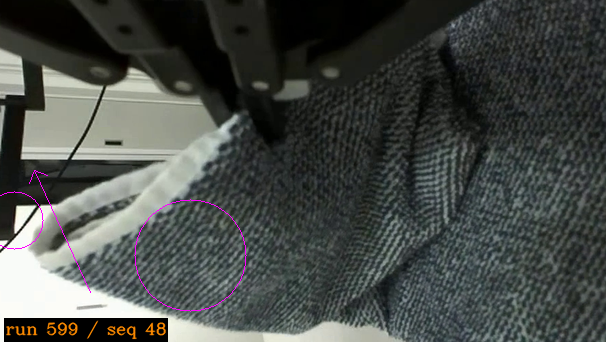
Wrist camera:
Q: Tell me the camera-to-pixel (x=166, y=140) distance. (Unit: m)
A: 3.64
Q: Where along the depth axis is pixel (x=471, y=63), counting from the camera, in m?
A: 0.19
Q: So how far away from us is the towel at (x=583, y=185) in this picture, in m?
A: 0.15
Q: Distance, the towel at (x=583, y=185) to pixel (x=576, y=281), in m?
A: 0.03
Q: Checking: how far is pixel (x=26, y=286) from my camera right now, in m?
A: 2.80
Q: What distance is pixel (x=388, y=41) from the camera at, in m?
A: 0.11
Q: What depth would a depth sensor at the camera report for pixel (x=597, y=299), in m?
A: 0.14
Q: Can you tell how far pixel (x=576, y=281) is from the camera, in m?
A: 0.15
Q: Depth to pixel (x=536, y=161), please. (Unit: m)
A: 0.16
